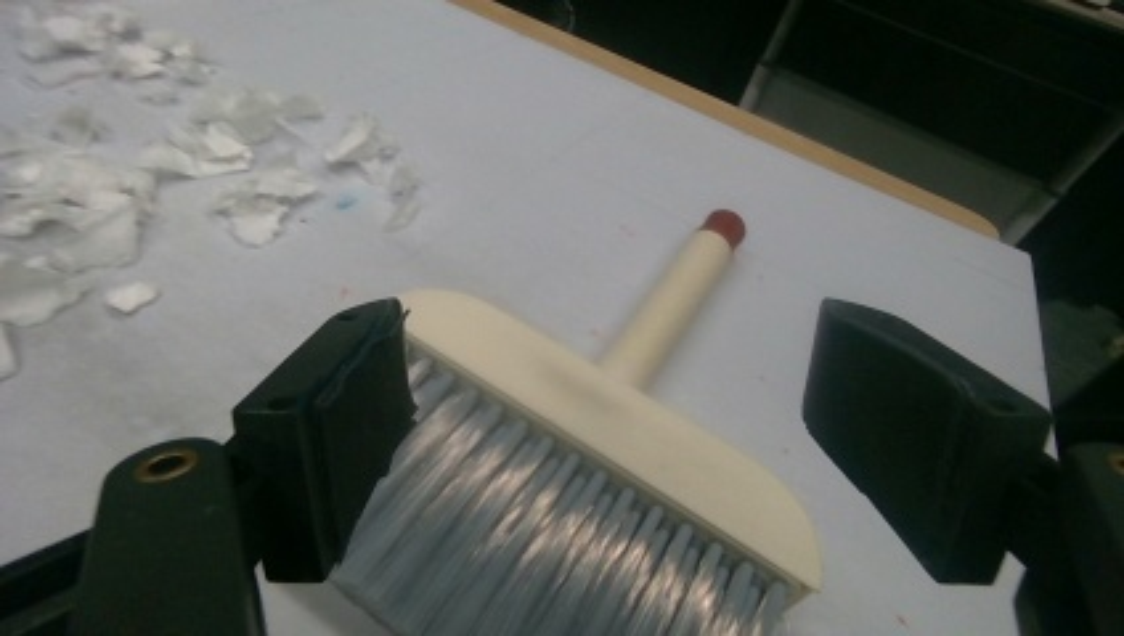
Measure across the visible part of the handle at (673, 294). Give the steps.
Actual size ≈ 2.1 cm
Opposite edges: (658, 284), (695, 310)
Apparent size = √((695 - 658)² + (310 - 284)²) = 45 px
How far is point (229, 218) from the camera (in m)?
0.243
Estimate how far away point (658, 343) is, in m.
0.243
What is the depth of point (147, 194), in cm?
24.2
